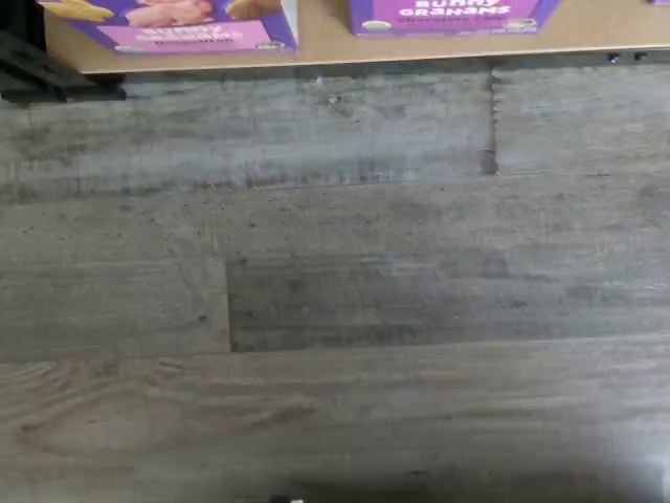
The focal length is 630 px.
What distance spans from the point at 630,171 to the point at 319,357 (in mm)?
309

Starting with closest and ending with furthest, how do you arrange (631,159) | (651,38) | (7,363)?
(651,38) → (631,159) → (7,363)

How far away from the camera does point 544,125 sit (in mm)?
540

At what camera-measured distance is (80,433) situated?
569 mm

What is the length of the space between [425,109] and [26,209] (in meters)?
0.36

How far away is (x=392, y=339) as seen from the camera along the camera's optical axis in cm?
55.0

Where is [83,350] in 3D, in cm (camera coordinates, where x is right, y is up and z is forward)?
(-23.3, -7.8, 56.7)

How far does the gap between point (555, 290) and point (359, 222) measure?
0.582 ft

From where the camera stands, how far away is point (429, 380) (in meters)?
0.55

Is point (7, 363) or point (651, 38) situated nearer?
point (651, 38)

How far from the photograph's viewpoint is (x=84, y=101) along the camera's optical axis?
56.2cm

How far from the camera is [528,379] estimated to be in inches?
21.39

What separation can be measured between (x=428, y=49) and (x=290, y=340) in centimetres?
26.6

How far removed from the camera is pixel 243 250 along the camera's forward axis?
55.7cm

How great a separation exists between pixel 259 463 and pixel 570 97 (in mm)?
415

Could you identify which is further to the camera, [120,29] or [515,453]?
[515,453]

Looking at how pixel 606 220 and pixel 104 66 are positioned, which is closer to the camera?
pixel 104 66

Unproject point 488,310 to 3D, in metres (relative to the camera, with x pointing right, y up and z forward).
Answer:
(0.125, -0.041, 0.544)

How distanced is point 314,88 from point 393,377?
261mm

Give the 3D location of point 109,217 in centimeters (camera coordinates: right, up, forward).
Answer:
(-20.8, 4.0, 56.3)

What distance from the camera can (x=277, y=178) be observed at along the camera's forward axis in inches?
21.81

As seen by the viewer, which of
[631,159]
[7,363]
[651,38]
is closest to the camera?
[651,38]

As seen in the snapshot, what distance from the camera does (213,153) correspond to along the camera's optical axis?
1.828ft
